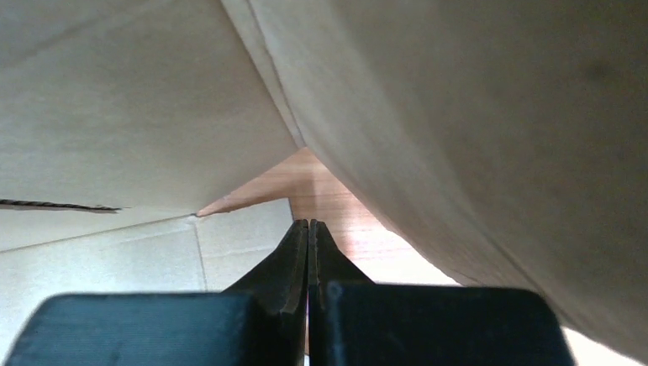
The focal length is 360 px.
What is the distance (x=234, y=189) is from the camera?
0.18 m

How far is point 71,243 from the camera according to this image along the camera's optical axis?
0.18 meters

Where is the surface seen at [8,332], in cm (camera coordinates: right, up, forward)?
(-16.6, -7.9, 17.9)

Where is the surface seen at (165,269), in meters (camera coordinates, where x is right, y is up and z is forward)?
(-0.081, -0.044, 0.180)

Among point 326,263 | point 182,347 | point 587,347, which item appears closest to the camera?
point 182,347

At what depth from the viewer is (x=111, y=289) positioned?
0.590 ft

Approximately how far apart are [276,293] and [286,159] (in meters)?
0.11

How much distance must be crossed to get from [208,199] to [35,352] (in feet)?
0.48

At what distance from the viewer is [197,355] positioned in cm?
3.0

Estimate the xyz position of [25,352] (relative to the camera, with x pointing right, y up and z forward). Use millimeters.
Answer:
(-26, -15, 30)

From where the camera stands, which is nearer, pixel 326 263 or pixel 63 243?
pixel 326 263

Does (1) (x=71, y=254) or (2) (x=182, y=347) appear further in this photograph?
(1) (x=71, y=254)

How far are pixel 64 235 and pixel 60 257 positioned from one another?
0.057 ft

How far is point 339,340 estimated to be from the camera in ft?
0.11

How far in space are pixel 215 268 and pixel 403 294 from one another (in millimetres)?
161

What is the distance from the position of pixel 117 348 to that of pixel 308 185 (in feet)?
0.50

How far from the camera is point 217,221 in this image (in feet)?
0.59

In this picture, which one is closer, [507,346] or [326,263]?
[507,346]

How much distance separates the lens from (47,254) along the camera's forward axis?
0.597 ft

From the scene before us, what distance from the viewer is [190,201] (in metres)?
0.16

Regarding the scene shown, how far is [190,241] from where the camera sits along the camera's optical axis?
0.18 metres

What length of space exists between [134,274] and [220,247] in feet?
0.16

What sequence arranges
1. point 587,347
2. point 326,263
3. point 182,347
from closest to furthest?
point 182,347
point 326,263
point 587,347
